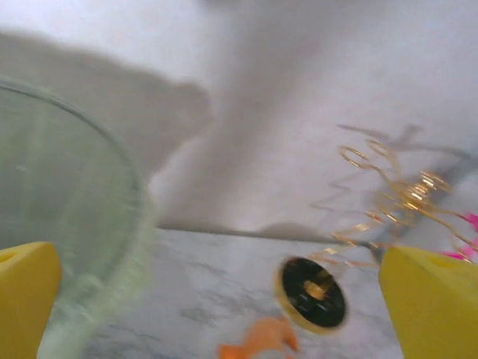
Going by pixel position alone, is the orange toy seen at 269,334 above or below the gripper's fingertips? below
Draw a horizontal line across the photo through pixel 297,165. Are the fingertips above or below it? below
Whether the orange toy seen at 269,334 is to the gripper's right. yes
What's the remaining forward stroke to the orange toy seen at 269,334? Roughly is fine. 9 inches
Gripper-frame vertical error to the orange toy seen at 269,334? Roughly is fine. 15 inches down
